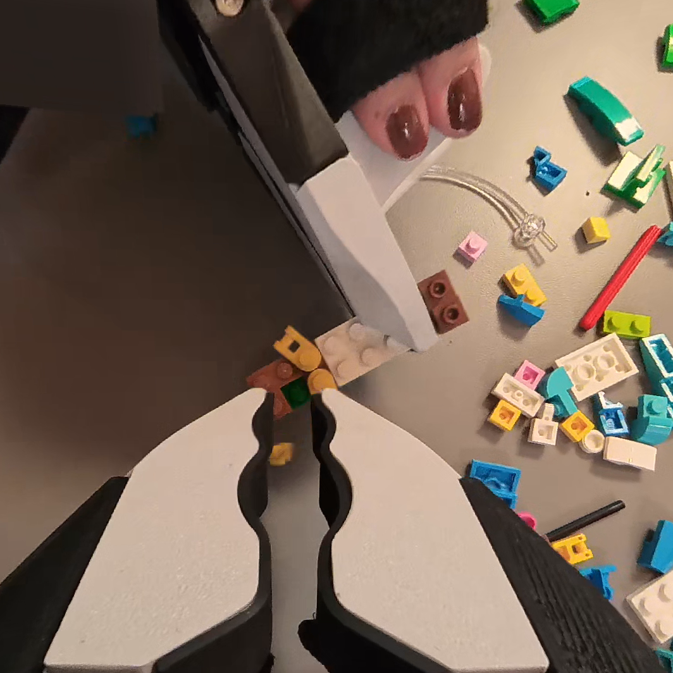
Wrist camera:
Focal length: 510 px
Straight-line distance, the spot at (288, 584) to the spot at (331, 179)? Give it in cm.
12.3 cm
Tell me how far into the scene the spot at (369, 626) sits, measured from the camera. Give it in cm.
6.2 cm
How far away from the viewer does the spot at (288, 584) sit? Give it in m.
0.157 m
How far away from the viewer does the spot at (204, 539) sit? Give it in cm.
7.4 cm
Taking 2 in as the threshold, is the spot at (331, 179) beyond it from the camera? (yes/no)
yes
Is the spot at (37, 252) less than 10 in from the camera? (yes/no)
yes
